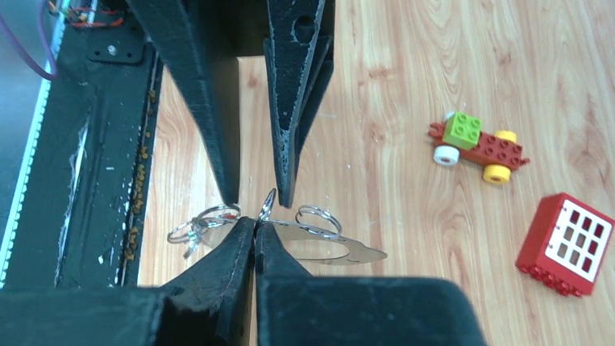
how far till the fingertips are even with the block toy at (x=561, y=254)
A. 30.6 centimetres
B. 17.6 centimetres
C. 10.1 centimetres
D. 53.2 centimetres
C.
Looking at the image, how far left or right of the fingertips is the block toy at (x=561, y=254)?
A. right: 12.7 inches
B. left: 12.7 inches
A.
